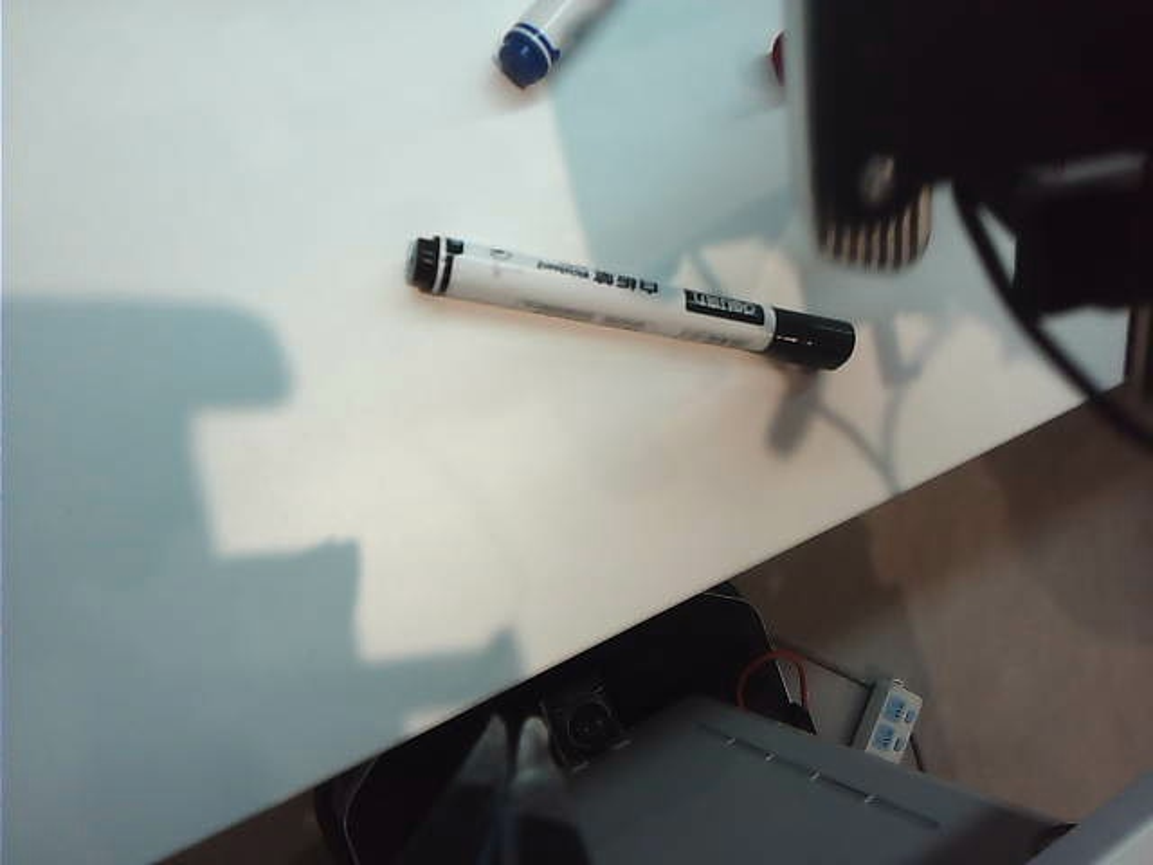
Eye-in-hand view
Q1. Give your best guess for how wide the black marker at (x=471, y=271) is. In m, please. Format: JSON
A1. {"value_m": 0.016}

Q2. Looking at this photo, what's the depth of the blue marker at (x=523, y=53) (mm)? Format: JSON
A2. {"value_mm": 233}

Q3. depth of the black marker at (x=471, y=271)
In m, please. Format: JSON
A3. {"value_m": 0.226}

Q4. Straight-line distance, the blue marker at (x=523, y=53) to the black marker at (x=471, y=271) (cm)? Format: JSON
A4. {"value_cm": 6.5}

